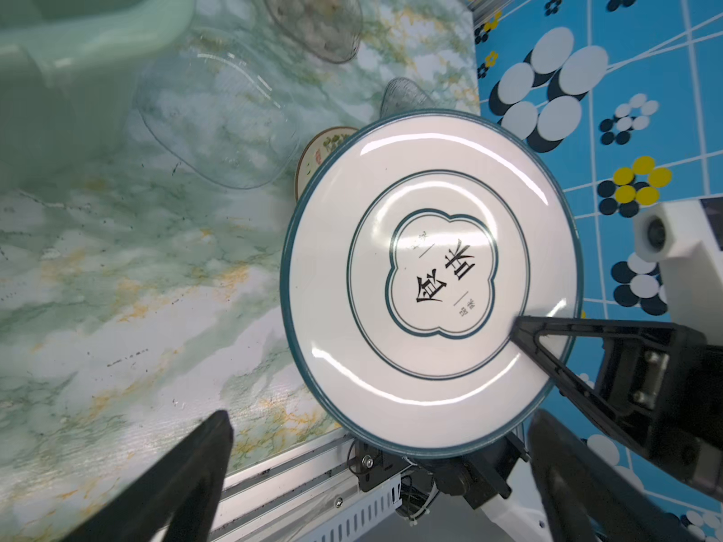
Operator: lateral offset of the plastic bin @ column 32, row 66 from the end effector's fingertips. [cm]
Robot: 12.3 cm to the left.
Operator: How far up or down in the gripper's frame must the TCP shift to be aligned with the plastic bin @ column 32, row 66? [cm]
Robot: 9.5 cm up.
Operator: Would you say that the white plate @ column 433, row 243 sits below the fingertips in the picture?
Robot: No.
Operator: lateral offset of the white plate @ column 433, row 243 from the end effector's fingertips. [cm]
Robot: 3.6 cm to the right.
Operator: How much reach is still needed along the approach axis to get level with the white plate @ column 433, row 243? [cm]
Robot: 10.4 cm.
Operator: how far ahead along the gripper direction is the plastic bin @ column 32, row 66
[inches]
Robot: 2.5 in.
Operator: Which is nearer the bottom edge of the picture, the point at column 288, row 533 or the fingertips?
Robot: The point at column 288, row 533.
